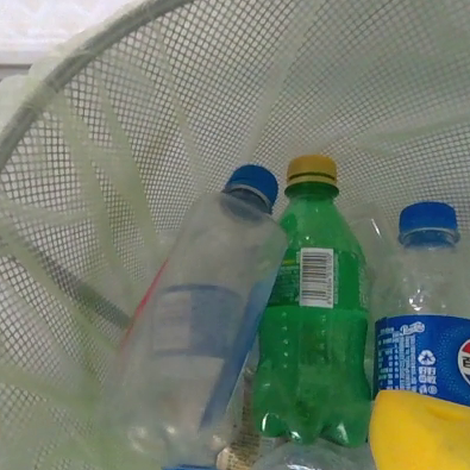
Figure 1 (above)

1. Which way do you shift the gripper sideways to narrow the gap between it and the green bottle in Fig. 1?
Right
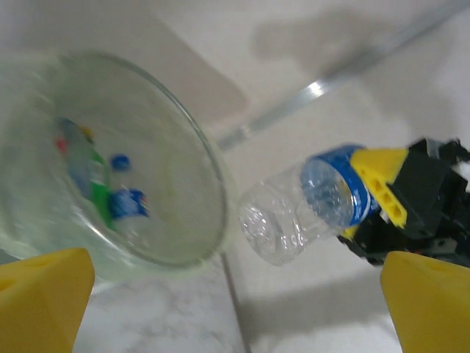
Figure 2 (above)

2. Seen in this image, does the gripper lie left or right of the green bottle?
Right
